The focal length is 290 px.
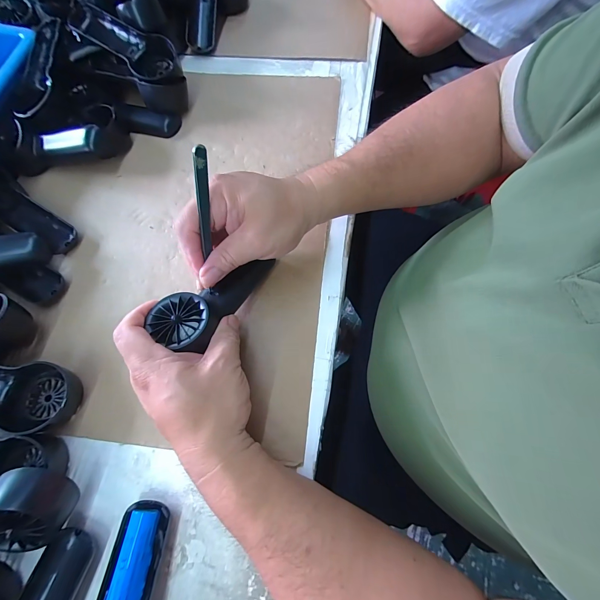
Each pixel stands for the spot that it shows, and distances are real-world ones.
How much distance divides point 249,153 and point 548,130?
0.311 metres

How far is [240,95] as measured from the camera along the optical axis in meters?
0.423

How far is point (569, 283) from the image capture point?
0.525ft

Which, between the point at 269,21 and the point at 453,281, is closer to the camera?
the point at 453,281

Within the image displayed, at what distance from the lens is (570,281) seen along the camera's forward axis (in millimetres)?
160

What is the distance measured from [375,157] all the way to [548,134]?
135mm

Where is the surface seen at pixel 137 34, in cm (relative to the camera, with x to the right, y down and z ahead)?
(-20.8, -34.0, 37.4)

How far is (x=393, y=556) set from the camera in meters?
0.200

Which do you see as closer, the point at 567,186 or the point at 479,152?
the point at 567,186

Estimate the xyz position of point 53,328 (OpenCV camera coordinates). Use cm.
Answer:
(-26.9, 3.1, 31.9)

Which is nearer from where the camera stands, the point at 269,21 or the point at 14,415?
the point at 14,415

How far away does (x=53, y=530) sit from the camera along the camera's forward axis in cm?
23.8

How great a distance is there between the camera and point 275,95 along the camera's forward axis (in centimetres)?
42.4

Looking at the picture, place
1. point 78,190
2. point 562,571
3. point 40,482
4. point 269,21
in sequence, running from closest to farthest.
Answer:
point 562,571 → point 40,482 → point 78,190 → point 269,21

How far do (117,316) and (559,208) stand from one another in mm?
395

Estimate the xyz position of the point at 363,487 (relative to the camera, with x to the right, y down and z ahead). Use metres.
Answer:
(0.082, 0.243, 0.378)

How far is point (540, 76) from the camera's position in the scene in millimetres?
231

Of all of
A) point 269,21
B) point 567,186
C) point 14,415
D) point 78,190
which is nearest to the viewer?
point 567,186

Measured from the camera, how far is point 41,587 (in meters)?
0.233

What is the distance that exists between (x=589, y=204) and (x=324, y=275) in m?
0.215

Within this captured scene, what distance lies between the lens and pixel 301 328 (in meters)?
0.308

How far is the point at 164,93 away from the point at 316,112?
200 mm

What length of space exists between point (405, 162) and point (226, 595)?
0.404 meters
